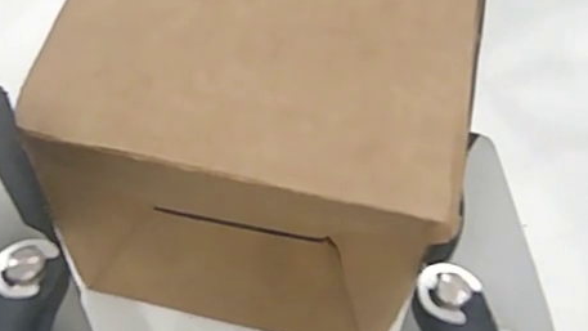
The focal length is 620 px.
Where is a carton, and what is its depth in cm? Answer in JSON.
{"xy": [277, 32], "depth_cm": 11.7}
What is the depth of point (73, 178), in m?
0.11
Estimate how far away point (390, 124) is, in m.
0.10
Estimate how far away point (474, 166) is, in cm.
11.1
